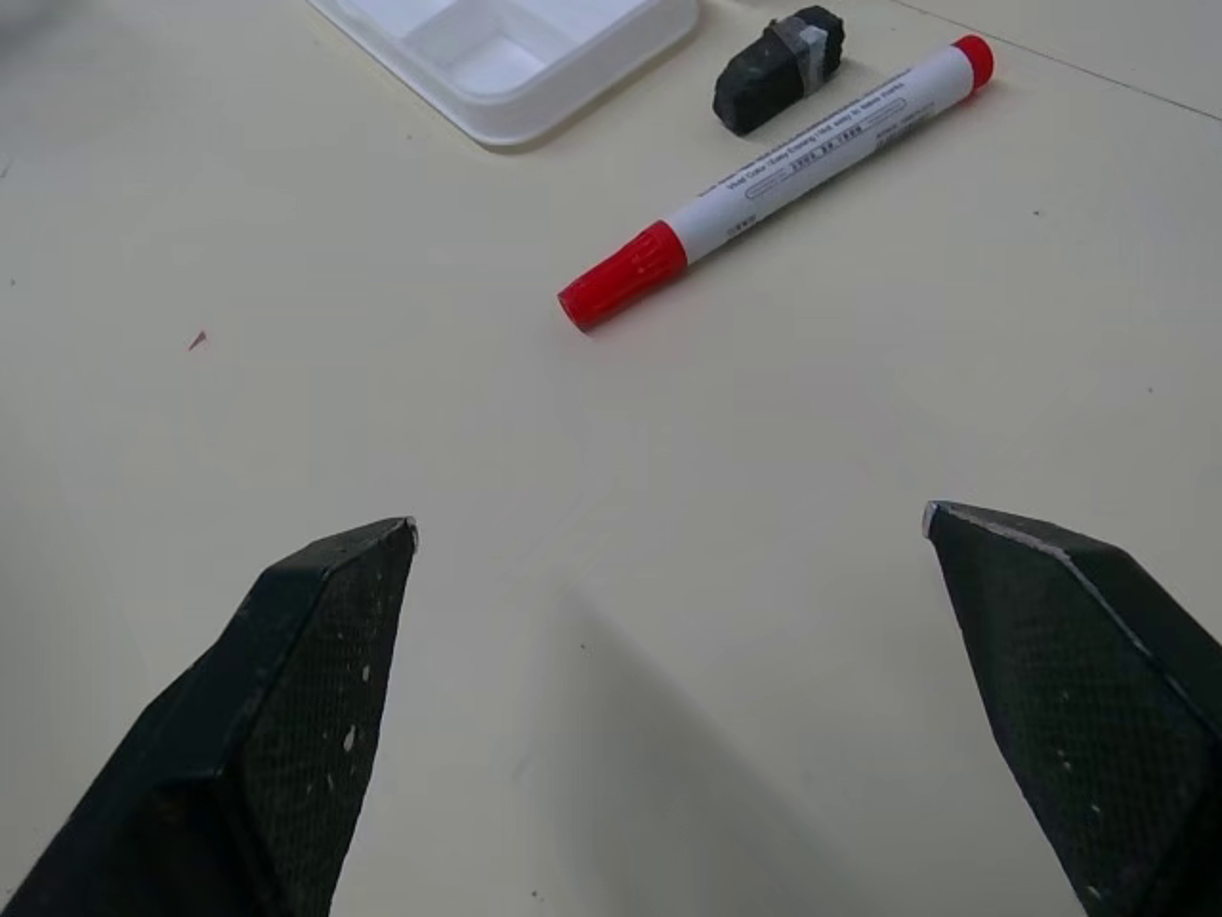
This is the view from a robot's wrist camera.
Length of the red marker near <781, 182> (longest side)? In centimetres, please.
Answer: 14
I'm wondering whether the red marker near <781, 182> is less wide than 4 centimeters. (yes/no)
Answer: Yes
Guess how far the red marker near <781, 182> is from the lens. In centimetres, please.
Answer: 19
